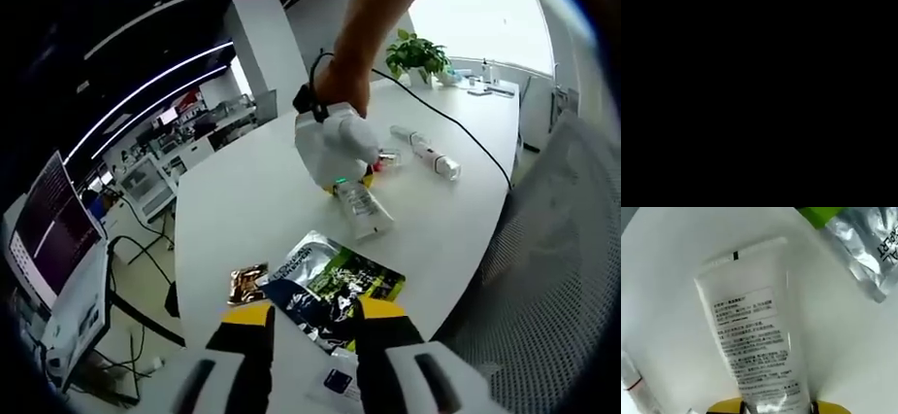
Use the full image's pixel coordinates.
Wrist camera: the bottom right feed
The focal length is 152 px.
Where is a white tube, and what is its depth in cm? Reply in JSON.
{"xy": [757, 343], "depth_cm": 7.9}
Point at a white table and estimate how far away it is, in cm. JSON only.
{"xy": [896, 331], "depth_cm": 9.6}
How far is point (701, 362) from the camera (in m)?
0.110
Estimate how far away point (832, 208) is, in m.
0.069
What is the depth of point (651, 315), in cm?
9.9
